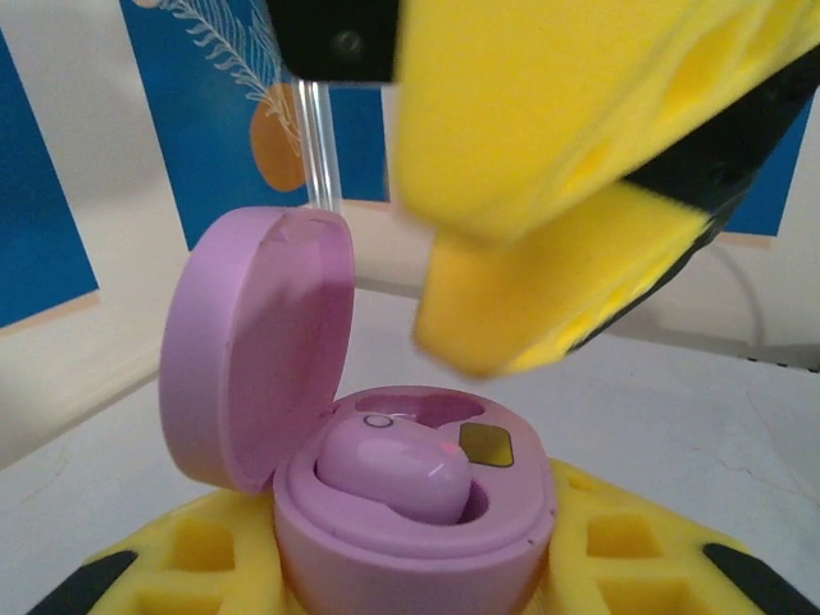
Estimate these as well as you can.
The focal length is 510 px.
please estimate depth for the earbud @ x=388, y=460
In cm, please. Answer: Looks like 6.3 cm.
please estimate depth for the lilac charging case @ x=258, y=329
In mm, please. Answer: Somewhere near 79 mm.
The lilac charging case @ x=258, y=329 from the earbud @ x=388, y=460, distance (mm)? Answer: Somewhere around 30 mm.
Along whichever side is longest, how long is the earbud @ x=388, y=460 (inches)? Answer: It's about 0.8 in long.
